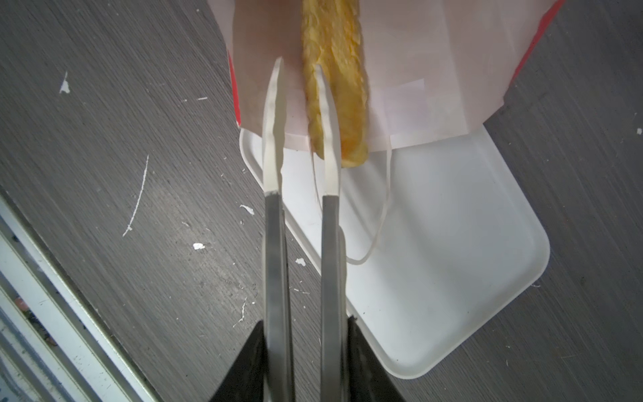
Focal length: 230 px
Q1. What's the distance from my viewpoint to the point at (67, 193)?
A1. 219 millimeters

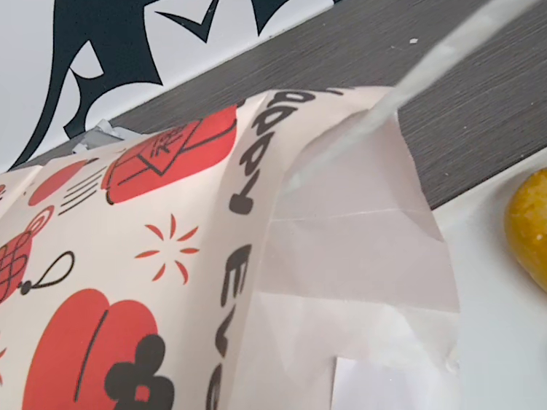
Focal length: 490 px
Q2. What's the distance from my viewpoint to the point at (114, 55)?
A2. 500 millimeters

